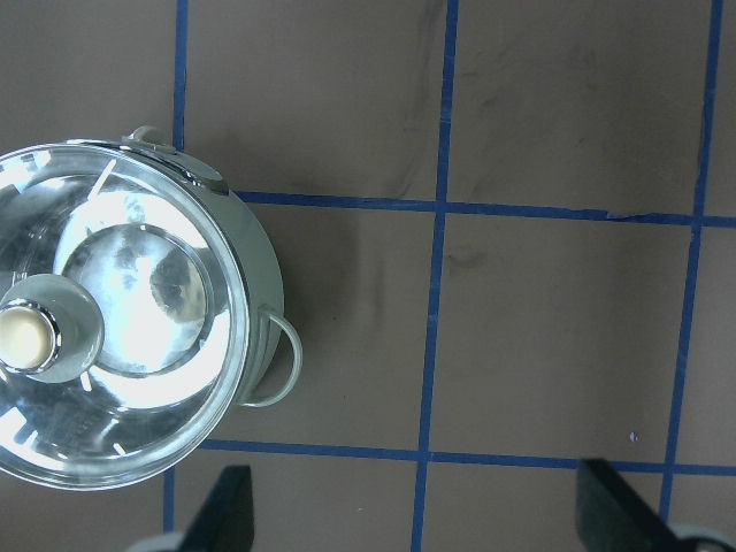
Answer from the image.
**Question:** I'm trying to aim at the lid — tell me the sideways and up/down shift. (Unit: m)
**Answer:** Left 0.204 m; up 0.013 m.

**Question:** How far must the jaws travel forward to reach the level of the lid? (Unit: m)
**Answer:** 0.255 m.

